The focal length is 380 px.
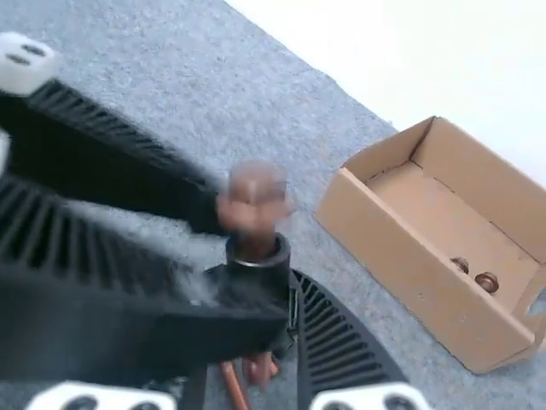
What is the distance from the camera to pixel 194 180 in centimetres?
10.4

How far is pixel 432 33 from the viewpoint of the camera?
43.8cm

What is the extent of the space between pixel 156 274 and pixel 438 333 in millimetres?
293

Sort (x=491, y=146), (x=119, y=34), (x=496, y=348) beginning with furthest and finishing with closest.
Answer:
1. (x=119, y=34)
2. (x=491, y=146)
3. (x=496, y=348)

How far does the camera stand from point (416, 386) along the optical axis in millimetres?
287

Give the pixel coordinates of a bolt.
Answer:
[259, 368]

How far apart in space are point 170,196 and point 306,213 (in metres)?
0.27

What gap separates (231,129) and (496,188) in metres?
0.29

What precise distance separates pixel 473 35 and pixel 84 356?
0.47 metres

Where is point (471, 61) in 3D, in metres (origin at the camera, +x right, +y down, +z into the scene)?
(0.209, -0.157, 0.424)

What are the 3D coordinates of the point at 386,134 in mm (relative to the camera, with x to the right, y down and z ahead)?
(137, -92, 498)

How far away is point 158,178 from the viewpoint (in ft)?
0.33

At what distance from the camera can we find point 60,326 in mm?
65

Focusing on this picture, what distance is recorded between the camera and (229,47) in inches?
20.85

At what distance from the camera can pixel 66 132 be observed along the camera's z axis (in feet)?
0.29

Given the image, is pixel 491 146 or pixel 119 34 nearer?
pixel 491 146

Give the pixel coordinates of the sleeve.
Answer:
(254, 259)

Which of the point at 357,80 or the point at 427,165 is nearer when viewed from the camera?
the point at 427,165

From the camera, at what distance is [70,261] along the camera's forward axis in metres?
0.07
